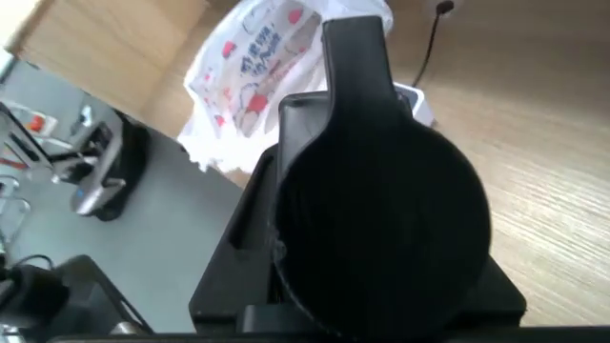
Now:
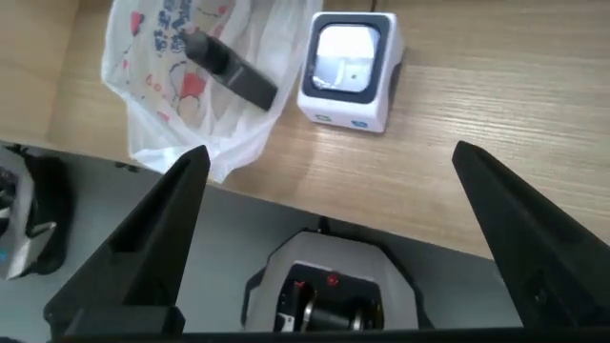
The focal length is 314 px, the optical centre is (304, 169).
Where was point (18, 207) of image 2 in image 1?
[104, 158]
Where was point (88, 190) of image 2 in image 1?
[158, 162]
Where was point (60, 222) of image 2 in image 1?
[129, 182]
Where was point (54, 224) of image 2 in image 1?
[124, 182]
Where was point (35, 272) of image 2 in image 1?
[97, 216]
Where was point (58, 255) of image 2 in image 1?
[117, 209]
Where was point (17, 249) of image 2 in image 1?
[91, 191]
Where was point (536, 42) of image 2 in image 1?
[555, 150]
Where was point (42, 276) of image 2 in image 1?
[100, 221]
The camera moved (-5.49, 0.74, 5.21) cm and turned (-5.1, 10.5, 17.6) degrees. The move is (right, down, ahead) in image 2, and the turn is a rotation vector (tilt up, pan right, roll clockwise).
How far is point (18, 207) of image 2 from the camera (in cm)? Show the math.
Match in image 1: (104, 158)
Lens distortion: small
Without the rotation = (104, 158) rotated by (5.1, -10.5, -17.6) degrees = (15, 207)
Parallax in x = 15 - 18 = -3 px, too small to triangulate
Depth ≈ 146.7 cm
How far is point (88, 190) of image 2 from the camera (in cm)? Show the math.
Match in image 1: (158, 162)
Lens distortion: small
Without the rotation = (158, 162) rotated by (5.1, -10.5, -17.6) degrees = (83, 191)
Parallax in x = 83 - 88 = -5 px, too small to triangulate
Depth ≈ 165.0 cm
